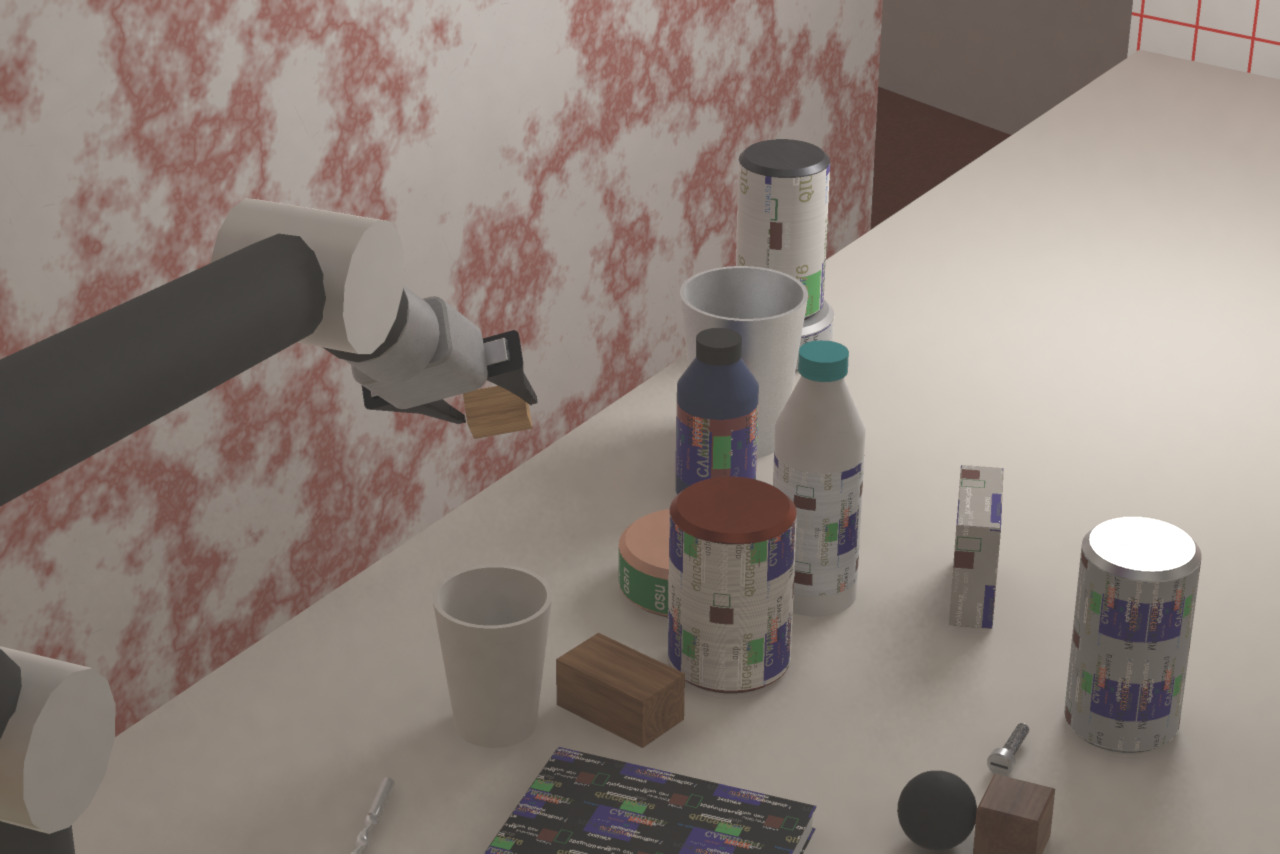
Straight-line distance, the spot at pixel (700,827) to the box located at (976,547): 0.3 m.
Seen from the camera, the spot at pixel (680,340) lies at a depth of 2.5 m.
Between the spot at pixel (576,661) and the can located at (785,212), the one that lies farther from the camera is the can located at (785,212).
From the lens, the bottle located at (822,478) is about 1.5 m away.
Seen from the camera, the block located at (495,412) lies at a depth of 1.6 m.
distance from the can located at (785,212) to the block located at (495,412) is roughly 0.3 m
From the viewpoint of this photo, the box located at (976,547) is 1.5 m away.
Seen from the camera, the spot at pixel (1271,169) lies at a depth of 2.2 m.
